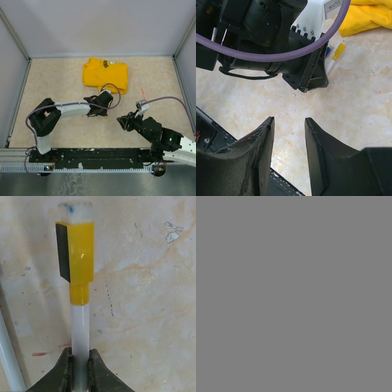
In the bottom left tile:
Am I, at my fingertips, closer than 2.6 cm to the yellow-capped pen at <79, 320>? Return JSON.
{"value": false}

